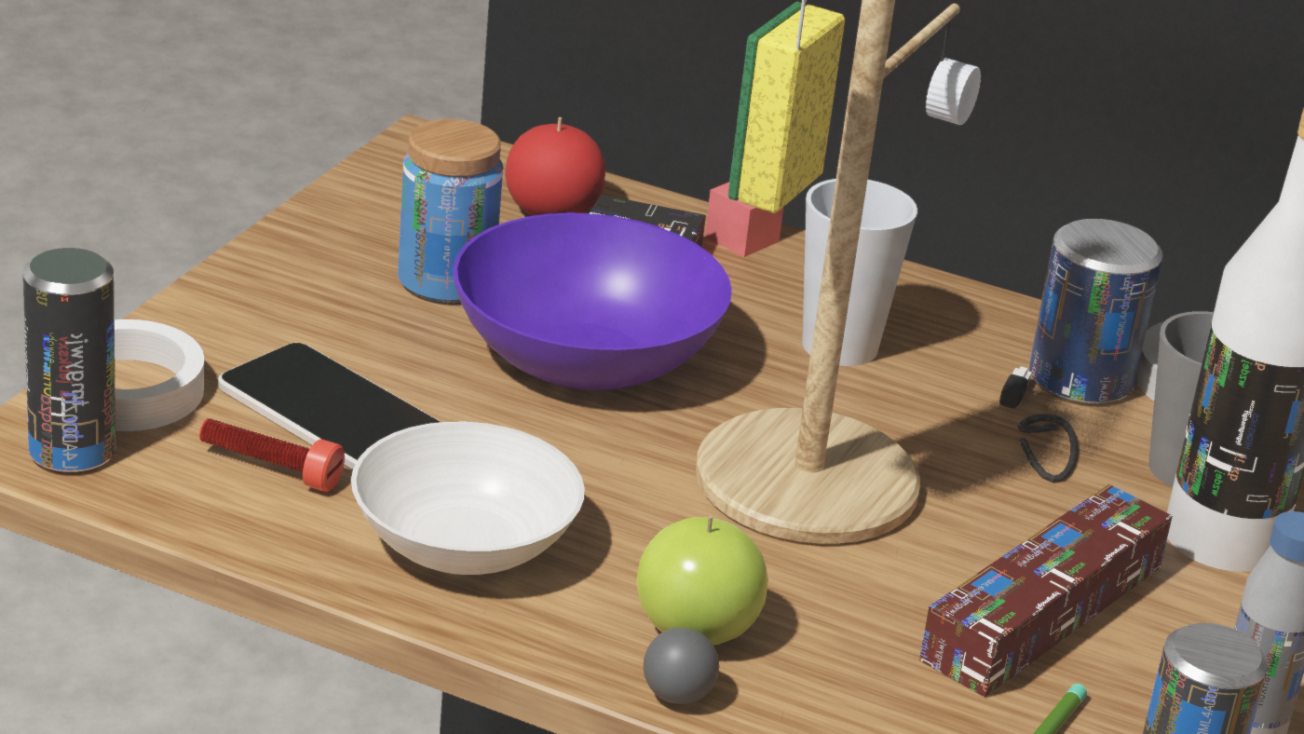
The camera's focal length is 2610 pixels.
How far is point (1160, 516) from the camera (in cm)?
160.8
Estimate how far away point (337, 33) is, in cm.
435.9
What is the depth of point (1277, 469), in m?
1.600
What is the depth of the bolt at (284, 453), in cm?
166.9
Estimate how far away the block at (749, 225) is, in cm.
200.0
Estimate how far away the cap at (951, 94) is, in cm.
163.7
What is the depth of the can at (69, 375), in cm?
163.6
